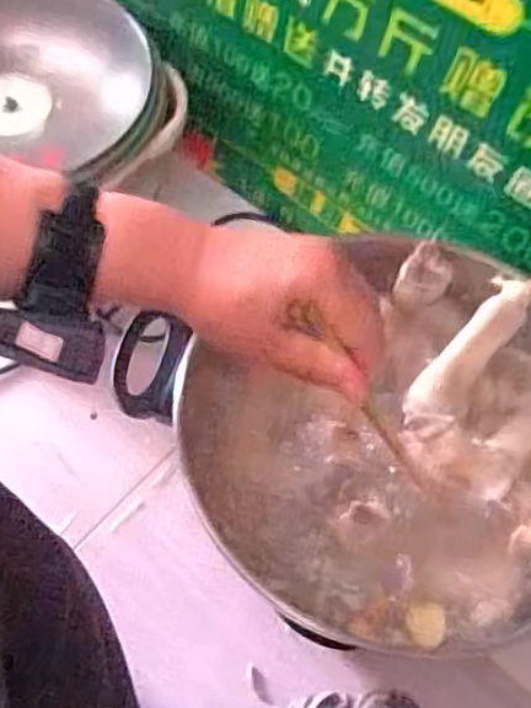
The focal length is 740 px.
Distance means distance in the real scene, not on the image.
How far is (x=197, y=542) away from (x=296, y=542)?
16.2cm

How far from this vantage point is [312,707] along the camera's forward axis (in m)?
0.611

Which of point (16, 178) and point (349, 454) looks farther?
point (349, 454)

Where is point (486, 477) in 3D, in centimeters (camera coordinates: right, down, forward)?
(15.3, 9.3, 56.7)

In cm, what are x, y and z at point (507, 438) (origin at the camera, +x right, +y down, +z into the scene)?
(17.5, 6.8, 59.8)

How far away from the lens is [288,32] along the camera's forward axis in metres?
0.697

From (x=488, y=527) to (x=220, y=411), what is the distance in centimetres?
20.8

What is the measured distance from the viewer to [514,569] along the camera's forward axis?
547 millimetres

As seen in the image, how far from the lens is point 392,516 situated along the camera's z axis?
55.0cm

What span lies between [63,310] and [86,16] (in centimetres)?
52.4

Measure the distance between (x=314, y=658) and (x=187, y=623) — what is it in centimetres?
11.1

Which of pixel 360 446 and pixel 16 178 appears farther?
pixel 360 446

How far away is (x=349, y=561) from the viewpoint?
53.2 cm

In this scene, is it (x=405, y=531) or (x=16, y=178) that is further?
(x=405, y=531)

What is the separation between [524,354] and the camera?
0.639 meters

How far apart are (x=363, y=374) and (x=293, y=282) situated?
69mm

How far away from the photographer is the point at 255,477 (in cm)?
55.3

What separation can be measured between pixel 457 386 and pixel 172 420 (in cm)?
22.6

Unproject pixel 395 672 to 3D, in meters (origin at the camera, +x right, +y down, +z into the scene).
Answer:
(0.106, 0.272, 0.632)

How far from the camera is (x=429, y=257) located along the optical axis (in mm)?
616

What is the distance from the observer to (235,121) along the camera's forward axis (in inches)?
32.66
